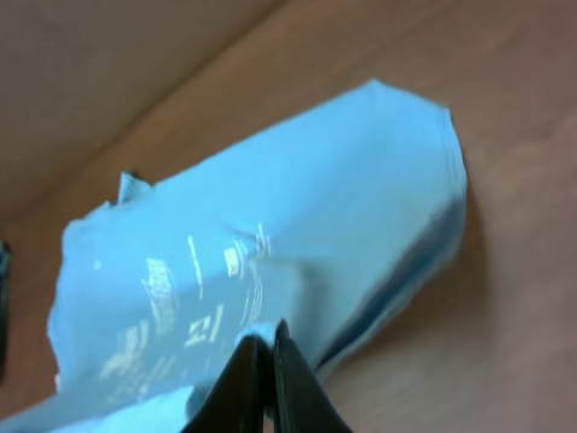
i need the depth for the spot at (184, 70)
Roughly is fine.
65 cm.
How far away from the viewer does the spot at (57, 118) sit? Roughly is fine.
61 cm.
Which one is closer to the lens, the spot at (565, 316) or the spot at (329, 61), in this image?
The spot at (565, 316).
